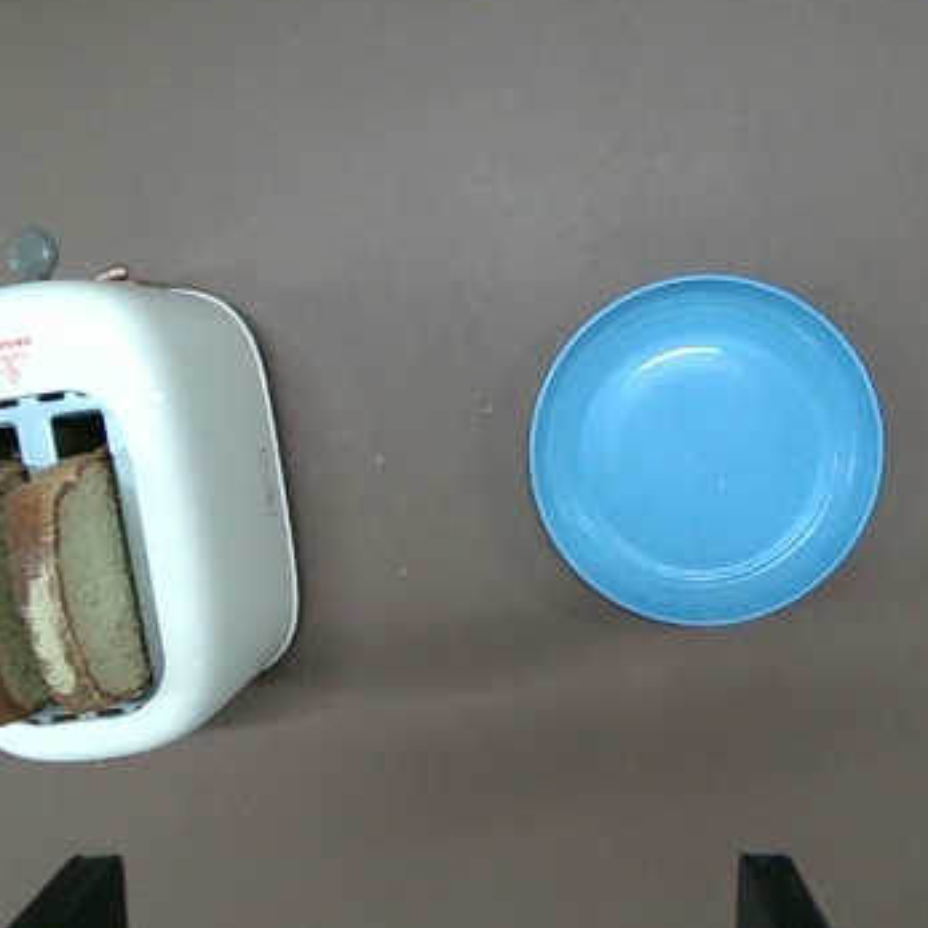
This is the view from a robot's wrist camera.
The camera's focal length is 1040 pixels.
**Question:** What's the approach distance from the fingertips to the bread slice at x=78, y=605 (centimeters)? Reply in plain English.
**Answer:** Projected onto the approach axis, the distance from the fingertips to the bread slice at x=78, y=605 comes to 25.6 centimeters.

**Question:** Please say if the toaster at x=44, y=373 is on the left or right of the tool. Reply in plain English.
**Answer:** Compared with the jaws, the toaster at x=44, y=373 is off to the left.

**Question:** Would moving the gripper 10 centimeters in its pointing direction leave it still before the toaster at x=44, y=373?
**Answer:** yep

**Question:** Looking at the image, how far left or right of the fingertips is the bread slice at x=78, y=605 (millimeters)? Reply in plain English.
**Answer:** With respect to the gripper tips, the lateral displacement of the bread slice at x=78, y=605 is 162 millimeters left.

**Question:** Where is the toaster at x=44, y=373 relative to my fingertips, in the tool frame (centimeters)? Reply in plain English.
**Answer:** The fingertips will meet the toaster at x=44, y=373 after a gripper-frame move of 19.3 centimeters left, 8.6 centimeters up and 30.2 centimeters forward.

